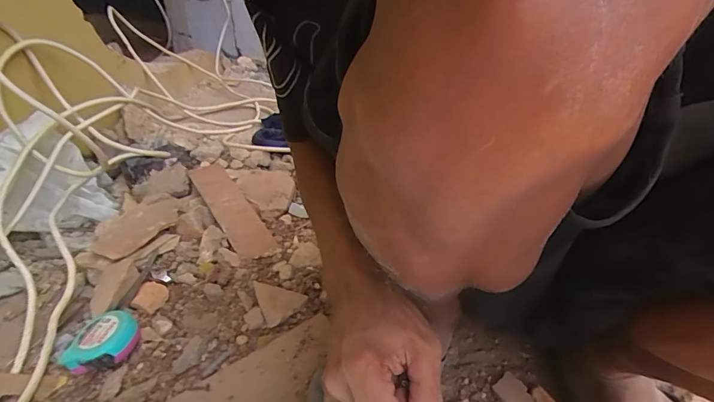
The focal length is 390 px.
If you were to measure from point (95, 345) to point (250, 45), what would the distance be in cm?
114.7

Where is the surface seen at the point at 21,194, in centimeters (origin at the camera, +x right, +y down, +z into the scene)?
(-48.8, -0.9, 57.1)

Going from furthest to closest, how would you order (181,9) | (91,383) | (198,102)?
1. (181,9)
2. (198,102)
3. (91,383)

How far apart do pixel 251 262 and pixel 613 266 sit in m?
0.474

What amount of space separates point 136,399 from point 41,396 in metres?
0.101

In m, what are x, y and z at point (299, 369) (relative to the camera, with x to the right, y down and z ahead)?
(-0.064, 0.188, 0.437)

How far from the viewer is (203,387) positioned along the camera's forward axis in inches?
16.24

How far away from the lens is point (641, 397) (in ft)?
1.150

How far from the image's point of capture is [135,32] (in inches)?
35.75

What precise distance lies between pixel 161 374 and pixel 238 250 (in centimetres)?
21.2

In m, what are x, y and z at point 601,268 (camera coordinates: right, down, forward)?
(0.155, 0.043, 0.248)

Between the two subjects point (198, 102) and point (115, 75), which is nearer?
point (115, 75)

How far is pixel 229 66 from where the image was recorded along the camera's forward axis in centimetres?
123.8

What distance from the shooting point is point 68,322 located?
49.7 centimetres

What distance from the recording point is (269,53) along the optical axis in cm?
29.4

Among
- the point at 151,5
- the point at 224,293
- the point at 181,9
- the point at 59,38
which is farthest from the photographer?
the point at 181,9

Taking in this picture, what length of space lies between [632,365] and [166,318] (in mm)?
492

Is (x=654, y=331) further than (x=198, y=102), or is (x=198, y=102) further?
(x=198, y=102)

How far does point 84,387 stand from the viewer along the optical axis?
0.417 metres

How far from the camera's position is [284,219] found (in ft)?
2.223

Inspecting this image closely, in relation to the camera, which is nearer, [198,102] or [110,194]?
[110,194]

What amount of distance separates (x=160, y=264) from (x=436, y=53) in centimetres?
57.9

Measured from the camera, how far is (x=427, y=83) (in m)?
0.104
